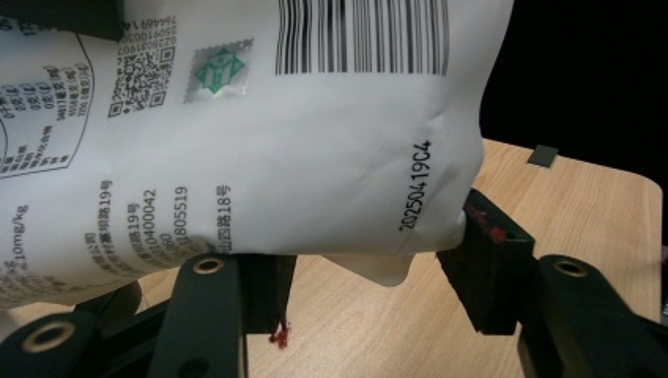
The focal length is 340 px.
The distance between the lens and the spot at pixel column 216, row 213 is 2.5 in.
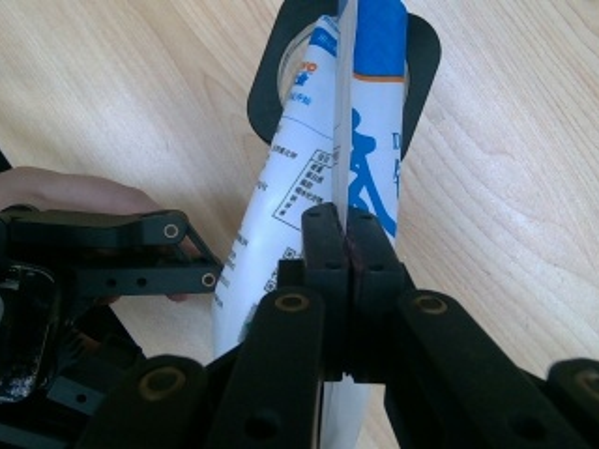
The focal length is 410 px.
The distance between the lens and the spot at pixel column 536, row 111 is 9.9 in.
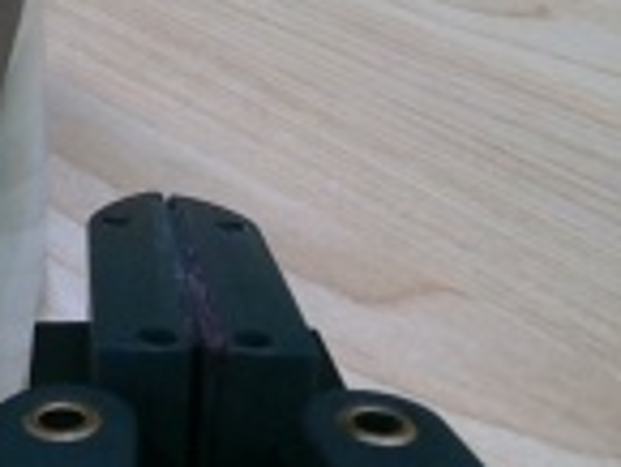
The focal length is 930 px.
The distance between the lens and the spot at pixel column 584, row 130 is 8.4 in.
